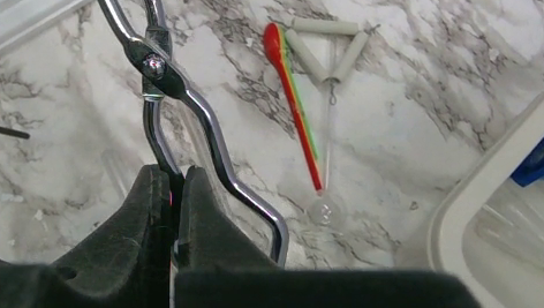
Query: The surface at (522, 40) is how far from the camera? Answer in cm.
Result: Roughly 45.0 cm.
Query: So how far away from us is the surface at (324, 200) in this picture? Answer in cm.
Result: Roughly 39.9 cm.
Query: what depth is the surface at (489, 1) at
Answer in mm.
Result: Roughly 457 mm.
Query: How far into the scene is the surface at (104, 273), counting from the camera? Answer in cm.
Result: Roughly 7.1 cm.
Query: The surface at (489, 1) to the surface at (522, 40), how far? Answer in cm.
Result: Roughly 4.4 cm.
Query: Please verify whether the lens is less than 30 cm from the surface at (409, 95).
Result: No.
